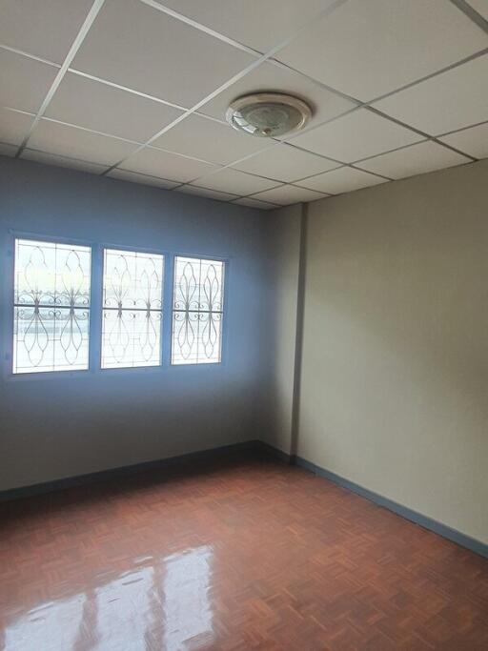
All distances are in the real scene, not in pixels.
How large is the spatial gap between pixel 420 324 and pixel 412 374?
0.41m

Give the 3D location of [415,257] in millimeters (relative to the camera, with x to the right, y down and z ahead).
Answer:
(1375, -544, 3383)

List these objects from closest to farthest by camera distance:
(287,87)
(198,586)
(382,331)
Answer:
(287,87)
(198,586)
(382,331)

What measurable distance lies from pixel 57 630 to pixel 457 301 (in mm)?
3184

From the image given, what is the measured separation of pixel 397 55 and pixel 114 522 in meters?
3.39

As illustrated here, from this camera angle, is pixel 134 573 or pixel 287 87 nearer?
pixel 287 87

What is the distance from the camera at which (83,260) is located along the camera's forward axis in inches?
148

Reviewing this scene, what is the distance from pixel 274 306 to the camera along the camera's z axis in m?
4.75

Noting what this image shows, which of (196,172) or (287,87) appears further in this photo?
(196,172)

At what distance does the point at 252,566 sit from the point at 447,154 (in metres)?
3.02

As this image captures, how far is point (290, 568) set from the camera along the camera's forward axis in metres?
2.70

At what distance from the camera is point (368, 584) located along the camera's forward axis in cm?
256

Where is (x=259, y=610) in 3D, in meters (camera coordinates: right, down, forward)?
(0.09, 1.56, 2.30)

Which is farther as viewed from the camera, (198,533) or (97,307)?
(97,307)

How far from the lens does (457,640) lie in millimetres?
2150

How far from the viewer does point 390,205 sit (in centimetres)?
357

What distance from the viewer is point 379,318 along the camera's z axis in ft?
12.0

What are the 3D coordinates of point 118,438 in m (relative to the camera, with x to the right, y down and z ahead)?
(-1.18, 1.07, 3.98)

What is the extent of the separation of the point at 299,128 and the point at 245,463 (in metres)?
3.36

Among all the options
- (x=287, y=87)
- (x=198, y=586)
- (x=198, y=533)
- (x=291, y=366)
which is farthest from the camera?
(x=291, y=366)

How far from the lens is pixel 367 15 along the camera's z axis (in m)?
1.55

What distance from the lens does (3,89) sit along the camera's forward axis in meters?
2.21

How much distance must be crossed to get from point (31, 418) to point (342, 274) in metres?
3.03
